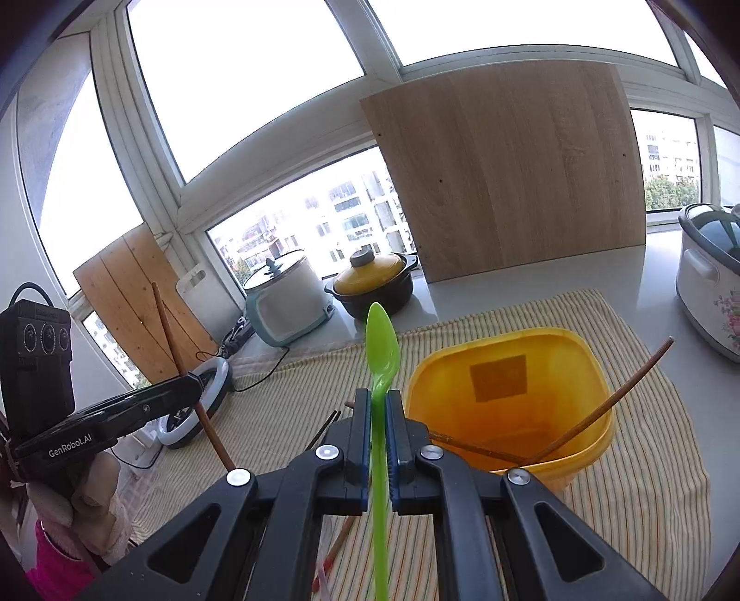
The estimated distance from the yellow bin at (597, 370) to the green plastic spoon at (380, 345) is fifteen centimetres.
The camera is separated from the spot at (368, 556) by twenty-two centimetres.
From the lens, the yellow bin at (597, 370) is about fifteen centimetres away.
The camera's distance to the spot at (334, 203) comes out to sixty-five centimetres.
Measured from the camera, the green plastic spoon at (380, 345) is thirteen centimetres away.
